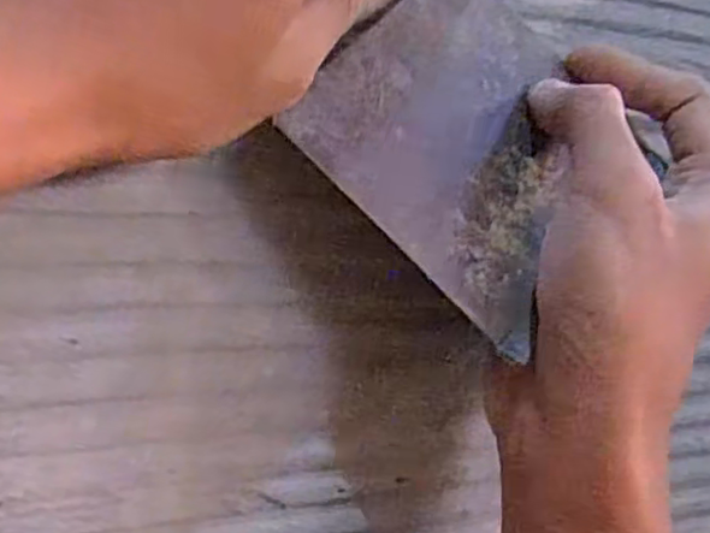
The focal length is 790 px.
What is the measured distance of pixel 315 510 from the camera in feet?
0.879

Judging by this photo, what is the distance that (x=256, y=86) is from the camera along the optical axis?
8.15 inches

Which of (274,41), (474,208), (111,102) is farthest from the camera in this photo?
(474,208)

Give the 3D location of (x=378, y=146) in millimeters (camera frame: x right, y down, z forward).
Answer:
(7, -36, 238)

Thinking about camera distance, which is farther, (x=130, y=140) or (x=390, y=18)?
(x=390, y=18)

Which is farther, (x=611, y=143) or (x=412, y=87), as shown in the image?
(x=412, y=87)

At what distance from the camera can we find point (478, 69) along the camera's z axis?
263 millimetres

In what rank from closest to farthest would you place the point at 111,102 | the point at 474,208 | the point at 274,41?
1. the point at 111,102
2. the point at 274,41
3. the point at 474,208

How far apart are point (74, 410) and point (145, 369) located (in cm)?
2.4

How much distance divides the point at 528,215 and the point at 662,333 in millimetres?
55

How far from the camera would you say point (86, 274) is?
232mm

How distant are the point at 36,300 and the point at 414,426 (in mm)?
133

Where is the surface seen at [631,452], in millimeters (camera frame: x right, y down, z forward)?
(75, 50, 213)

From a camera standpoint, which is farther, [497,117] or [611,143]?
[497,117]

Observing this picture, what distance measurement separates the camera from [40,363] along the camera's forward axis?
0.752ft

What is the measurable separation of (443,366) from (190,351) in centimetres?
8.9

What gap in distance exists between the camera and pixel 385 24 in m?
0.253

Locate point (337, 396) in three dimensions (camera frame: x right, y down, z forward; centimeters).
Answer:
(-0.6, 4.4, 26.6)

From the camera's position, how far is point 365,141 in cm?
23.7

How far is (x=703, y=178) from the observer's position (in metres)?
0.246

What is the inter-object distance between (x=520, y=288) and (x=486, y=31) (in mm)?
90

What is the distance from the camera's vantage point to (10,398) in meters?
0.227

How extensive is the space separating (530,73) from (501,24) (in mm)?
19
